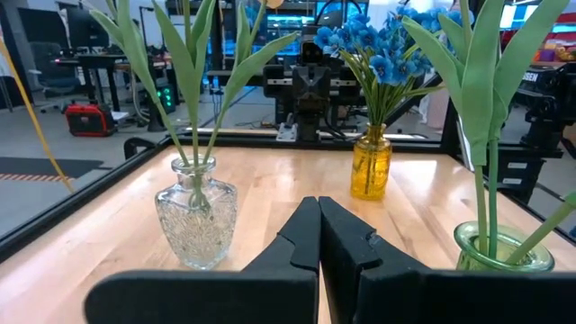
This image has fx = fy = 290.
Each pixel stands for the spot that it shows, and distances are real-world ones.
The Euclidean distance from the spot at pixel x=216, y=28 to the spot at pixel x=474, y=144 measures 133.2 cm.
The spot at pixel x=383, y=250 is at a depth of 6.6 cm.
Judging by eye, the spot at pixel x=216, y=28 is 128.5 cm from the camera.
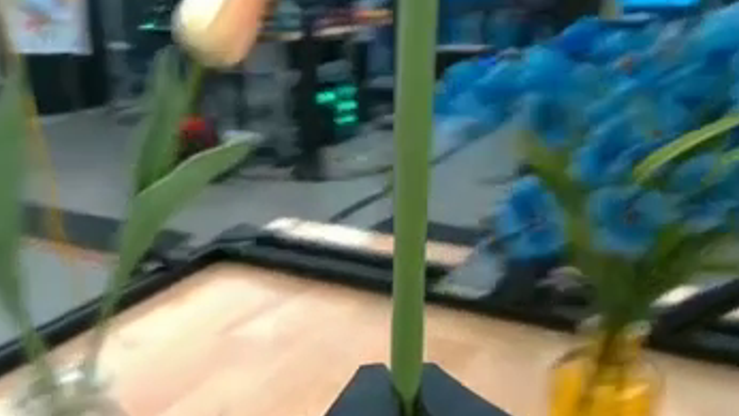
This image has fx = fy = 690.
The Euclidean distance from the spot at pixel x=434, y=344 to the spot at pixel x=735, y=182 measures 38.9 cm.
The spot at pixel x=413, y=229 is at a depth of 9.4 cm.
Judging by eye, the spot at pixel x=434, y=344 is 65.5 cm from the camera.
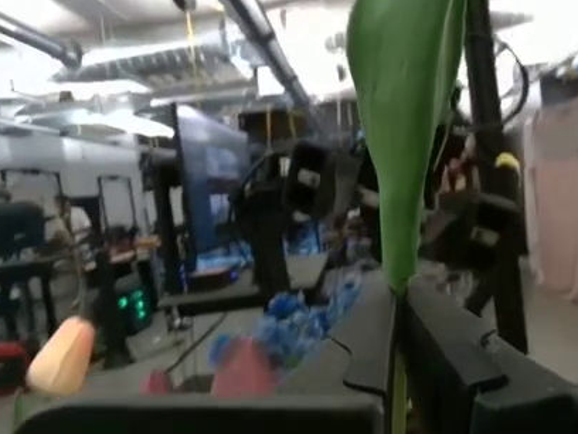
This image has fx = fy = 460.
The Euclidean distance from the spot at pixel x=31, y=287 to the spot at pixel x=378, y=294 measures 495.6 cm.
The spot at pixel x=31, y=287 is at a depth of 444.6 cm.
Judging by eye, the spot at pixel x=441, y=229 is 33.0 cm from the camera.
